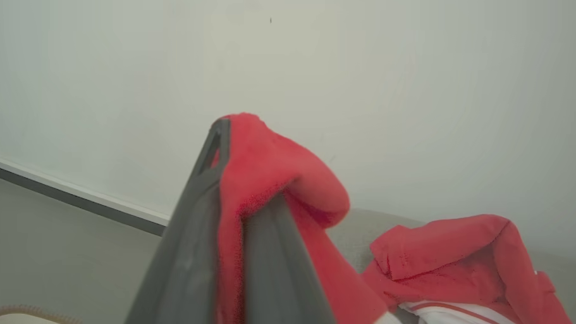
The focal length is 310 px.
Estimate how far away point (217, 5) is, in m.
0.598
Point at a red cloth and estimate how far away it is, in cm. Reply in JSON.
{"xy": [456, 259], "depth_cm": 29.5}
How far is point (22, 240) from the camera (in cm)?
72.6
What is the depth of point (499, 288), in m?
0.275
